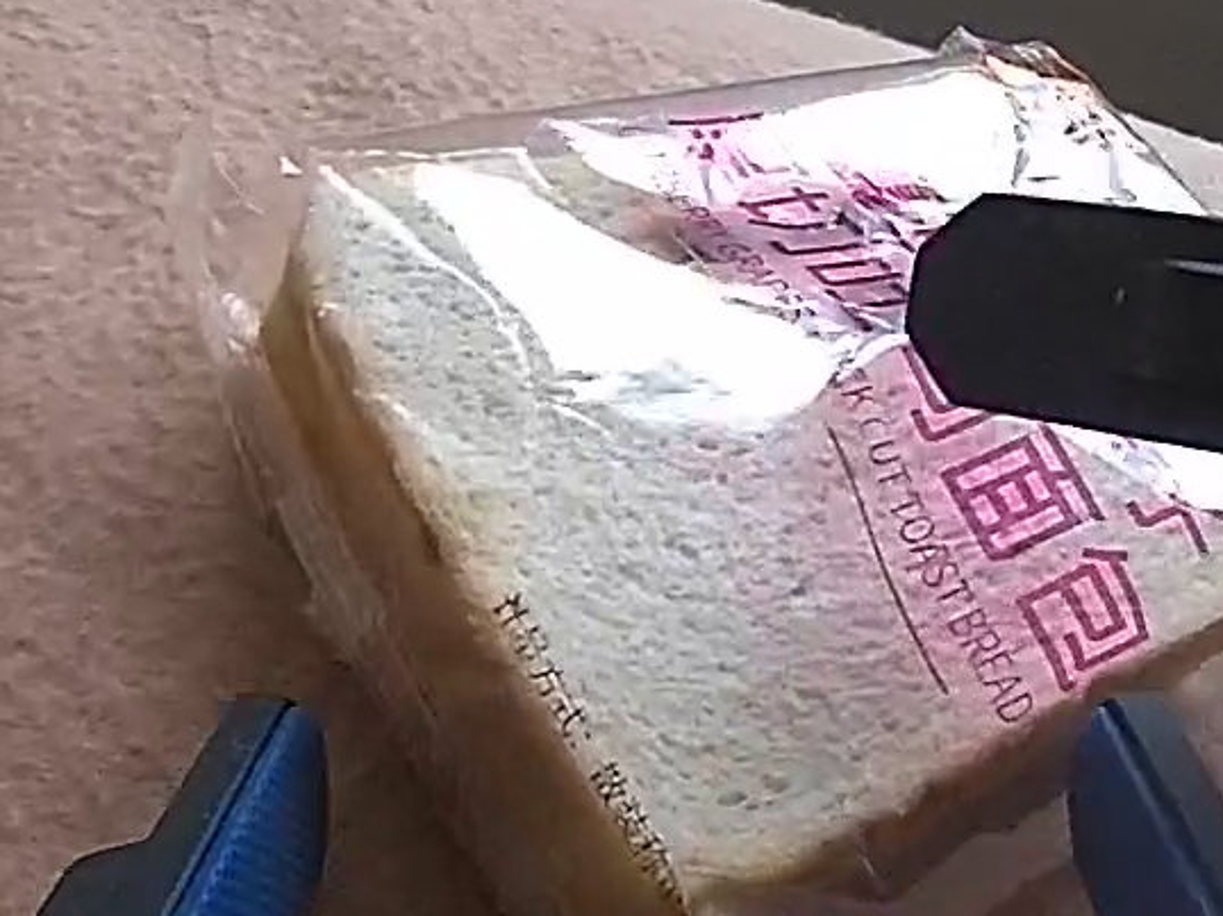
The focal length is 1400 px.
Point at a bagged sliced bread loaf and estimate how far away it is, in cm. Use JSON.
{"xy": [746, 644], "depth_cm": 11.2}
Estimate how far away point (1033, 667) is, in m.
0.119
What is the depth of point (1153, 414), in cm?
10.7
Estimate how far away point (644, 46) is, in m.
0.207
